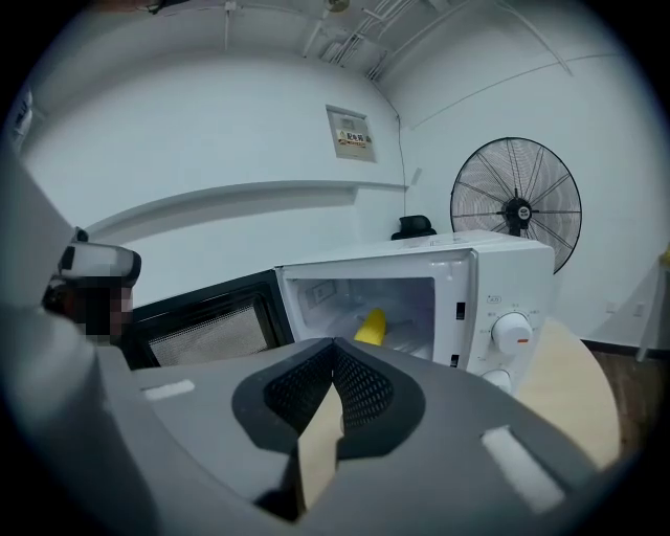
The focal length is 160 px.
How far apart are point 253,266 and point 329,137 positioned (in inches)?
44.90

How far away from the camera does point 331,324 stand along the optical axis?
0.447 metres

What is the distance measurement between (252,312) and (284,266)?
11.9 centimetres

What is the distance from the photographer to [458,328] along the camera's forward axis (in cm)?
16.1

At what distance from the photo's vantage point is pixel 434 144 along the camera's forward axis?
46.19 inches

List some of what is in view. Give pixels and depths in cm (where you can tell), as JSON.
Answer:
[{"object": "standing fan", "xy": [515, 206]}, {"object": "corn", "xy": [369, 327], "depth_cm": 30.3}]

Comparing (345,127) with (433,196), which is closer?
(345,127)

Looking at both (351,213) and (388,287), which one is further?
(351,213)

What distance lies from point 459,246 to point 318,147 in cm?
124.6

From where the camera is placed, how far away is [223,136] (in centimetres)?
73.0

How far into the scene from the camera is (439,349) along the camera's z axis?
0.590 feet

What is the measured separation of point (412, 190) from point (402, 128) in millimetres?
753

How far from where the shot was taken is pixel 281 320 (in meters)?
0.330

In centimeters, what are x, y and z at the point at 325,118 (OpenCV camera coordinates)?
(-8.6, -117.8, 104.0)

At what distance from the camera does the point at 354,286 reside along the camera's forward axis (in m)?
0.555

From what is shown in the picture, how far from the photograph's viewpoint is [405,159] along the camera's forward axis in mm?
1451

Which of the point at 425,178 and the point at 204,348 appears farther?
the point at 425,178

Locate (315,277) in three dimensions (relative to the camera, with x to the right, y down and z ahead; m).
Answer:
(-0.035, 0.029, 0.279)
